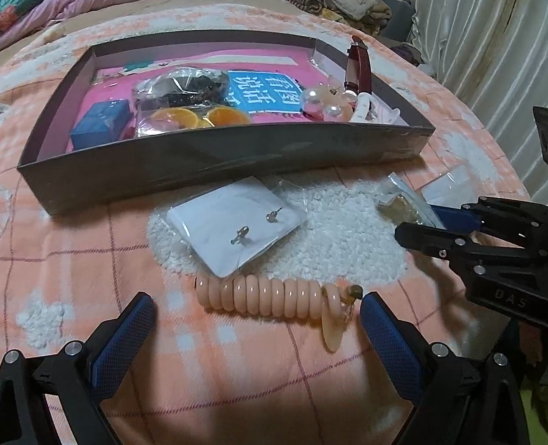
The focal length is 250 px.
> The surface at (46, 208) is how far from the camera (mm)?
100
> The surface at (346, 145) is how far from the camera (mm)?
159
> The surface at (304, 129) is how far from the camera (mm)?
133
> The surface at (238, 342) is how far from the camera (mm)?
103
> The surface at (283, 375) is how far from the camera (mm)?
99
